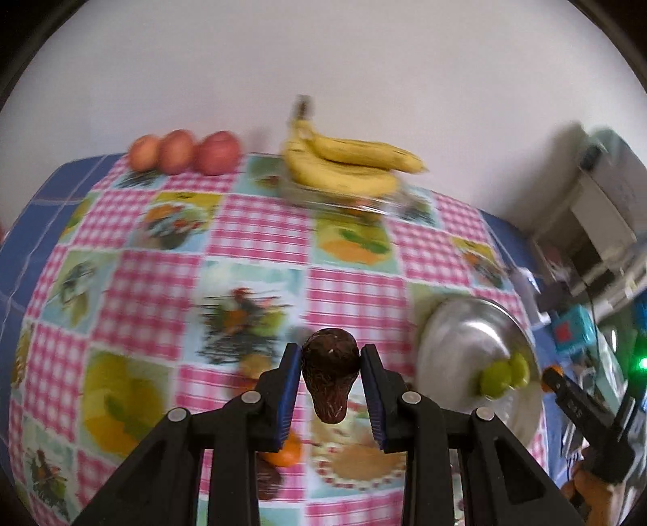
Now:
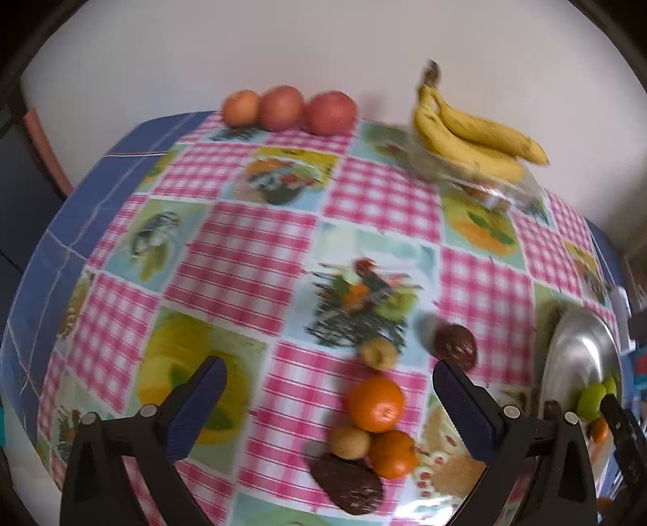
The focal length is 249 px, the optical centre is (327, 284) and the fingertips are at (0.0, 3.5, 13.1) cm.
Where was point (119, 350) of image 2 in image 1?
[63, 389]
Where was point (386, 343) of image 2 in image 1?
[262, 356]
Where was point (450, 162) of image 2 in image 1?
[316, 190]
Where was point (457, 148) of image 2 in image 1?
[324, 175]
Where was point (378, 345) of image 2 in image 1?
[255, 358]
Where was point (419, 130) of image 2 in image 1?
[288, 164]
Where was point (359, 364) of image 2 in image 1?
[241, 376]
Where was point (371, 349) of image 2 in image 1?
[249, 363]
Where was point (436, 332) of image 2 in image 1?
[307, 341]
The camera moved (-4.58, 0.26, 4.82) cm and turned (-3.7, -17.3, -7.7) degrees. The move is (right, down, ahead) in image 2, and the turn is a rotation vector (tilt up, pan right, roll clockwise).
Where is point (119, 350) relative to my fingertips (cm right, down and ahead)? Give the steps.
In image 1: (63, 389)
Lens distortion: too large to triangulate
Depth by eye ≈ 17.3 cm
Right of the camera ≈ -20.3 cm
Down from the camera ≈ 6.4 cm
From the fingertips = (right, down, depth) − fingertips = (-20.3, 6.4, 17.3) − (0.0, 3.5, 13.1) = (-20.3, 2.9, 4.2) cm
Between the fingers? no
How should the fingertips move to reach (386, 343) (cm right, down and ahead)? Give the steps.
In image 1: (262, 356)
Lens distortion: too large to triangulate
Depth by eye ≈ 17.6 cm
Right of the camera ≈ 4.4 cm
Down from the camera ≈ 4.3 cm
From the fingertips = (right, down, depth) − fingertips = (4.4, 4.3, 17.6) − (0.0, 3.5, 13.1) = (4.4, 0.8, 4.5) cm
Between the fingers? no
